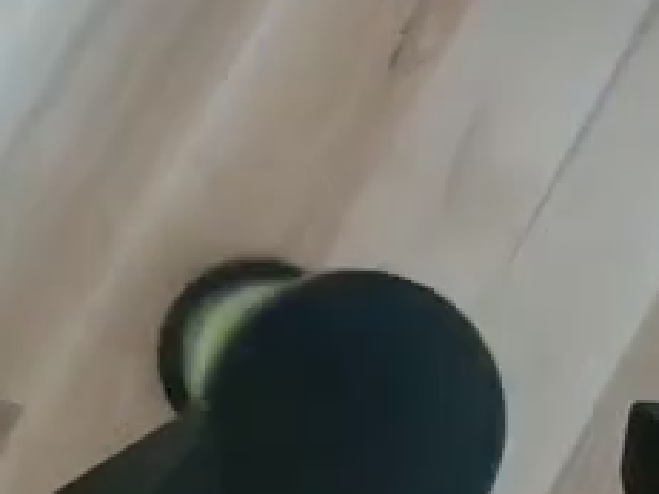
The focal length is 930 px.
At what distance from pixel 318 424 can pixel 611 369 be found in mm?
148

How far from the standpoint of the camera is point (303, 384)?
0.13 meters

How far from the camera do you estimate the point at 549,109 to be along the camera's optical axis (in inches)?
9.71

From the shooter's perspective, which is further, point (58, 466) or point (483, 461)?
point (58, 466)

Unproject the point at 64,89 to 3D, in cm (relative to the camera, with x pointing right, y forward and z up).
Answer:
(-6.1, 21.7, 3.6)

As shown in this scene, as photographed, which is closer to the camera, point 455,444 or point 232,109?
point 455,444

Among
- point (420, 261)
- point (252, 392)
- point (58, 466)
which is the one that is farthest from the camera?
point (420, 261)

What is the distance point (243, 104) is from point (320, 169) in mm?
25

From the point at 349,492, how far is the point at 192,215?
110 mm

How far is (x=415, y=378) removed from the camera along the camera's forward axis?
0.433ft

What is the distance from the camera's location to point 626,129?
0.25 metres

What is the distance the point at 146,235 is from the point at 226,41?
0.05 m

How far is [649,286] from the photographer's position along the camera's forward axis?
10.04 inches

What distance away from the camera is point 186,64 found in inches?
8.80

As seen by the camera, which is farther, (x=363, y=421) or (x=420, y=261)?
(x=420, y=261)

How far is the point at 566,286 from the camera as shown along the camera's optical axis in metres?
0.25

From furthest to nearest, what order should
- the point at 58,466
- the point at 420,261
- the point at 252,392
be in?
the point at 420,261 > the point at 58,466 > the point at 252,392

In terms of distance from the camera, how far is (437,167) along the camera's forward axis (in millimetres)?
239

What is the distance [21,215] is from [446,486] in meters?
0.13

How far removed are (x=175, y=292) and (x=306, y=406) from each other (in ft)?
0.33

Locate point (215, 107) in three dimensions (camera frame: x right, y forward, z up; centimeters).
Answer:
(-2.7, 22.5, 3.3)

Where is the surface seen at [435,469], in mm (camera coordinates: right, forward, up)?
(15, 133, -32)

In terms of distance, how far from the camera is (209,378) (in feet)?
0.41
